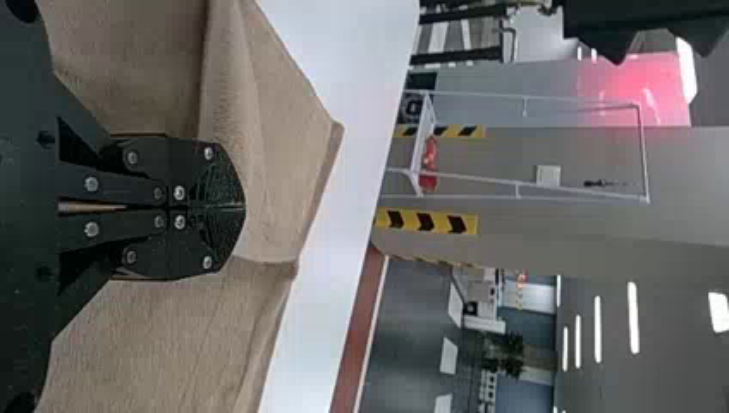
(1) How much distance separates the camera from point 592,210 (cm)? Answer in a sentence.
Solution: In this image, the depth of point 592,210 is roughly 194.7 centimetres.
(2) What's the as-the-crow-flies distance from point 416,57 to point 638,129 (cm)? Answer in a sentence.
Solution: The actual distance between point 416,57 and point 638,129 is close to 121.8 centimetres.
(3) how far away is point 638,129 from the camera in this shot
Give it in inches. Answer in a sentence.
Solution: The camera sees point 638,129 at a depth of 73.7 inches.
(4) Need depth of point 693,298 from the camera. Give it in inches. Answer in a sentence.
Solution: From where the picture was taken, point 693,298 is about 145.3 inches away.
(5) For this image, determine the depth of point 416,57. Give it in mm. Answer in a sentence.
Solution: The range from the camera to point 416,57 is 2148 millimetres.
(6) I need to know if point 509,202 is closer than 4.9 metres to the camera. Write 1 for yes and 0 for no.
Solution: 1
